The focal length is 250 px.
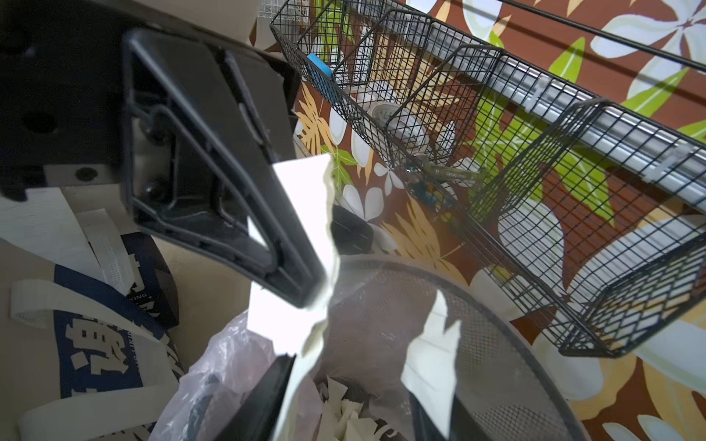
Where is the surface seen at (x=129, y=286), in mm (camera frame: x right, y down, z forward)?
(-263, 73, 292)

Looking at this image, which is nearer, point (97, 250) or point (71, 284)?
point (71, 284)

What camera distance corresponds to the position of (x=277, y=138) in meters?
0.080

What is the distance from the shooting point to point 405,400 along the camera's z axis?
0.962 feet

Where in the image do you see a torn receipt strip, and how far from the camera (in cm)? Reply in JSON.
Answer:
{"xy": [318, 213], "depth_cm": 6.8}

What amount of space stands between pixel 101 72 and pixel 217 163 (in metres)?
0.039

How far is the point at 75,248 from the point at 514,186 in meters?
0.493

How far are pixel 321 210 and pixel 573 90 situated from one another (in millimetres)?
292

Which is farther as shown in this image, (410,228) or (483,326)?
(410,228)

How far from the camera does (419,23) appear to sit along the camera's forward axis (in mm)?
343

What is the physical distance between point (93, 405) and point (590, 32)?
477mm

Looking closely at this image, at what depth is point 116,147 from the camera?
0.277 feet

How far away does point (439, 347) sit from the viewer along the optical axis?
79 mm

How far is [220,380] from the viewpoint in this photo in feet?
0.432

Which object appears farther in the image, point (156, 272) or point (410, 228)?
point (410, 228)

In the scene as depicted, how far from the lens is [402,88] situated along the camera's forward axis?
43.5 cm

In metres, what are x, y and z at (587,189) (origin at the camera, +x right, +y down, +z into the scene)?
(0.254, -0.030, 0.265)

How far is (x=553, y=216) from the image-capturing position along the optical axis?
0.298m
